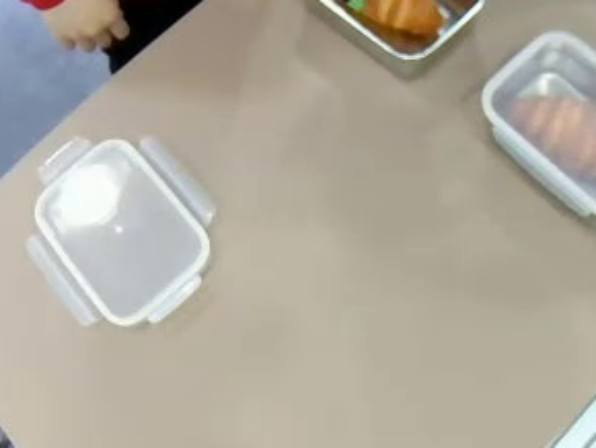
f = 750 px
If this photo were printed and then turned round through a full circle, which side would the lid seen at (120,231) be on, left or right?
left
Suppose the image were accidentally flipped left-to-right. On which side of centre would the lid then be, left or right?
right
